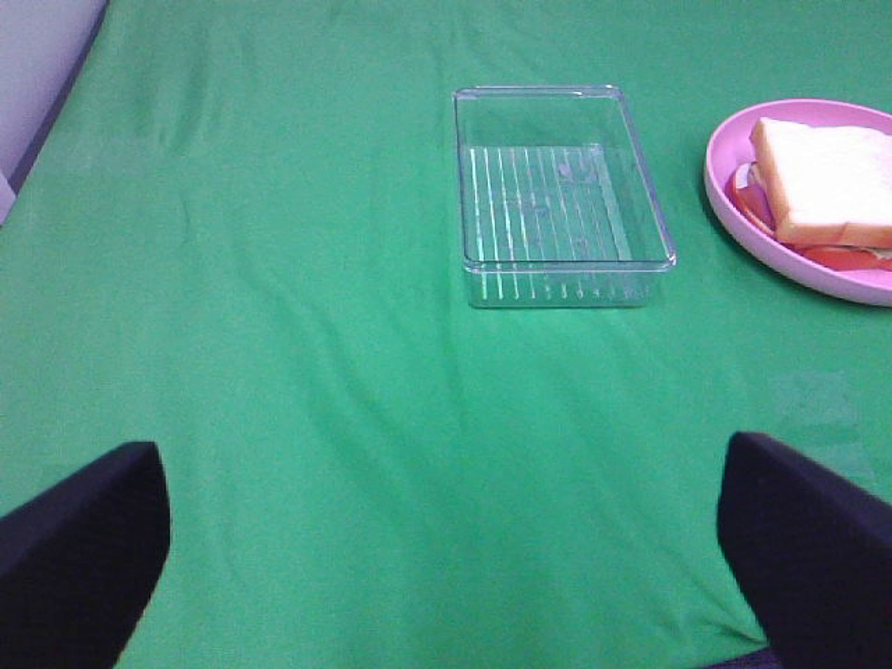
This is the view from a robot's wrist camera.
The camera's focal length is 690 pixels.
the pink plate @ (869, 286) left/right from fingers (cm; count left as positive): -28
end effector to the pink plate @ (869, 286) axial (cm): 31
